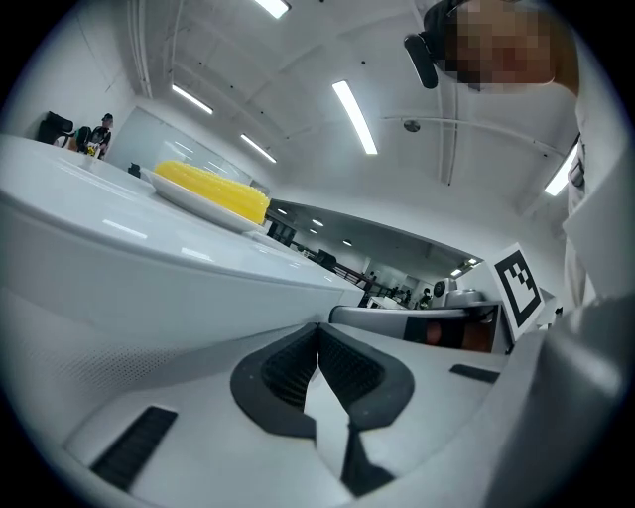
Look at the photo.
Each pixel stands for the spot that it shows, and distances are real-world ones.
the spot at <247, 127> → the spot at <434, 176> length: 512.4 cm.
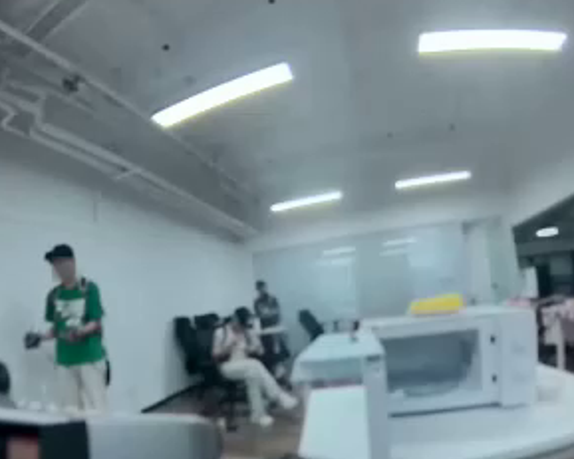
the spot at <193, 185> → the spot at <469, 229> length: 494.8 cm.
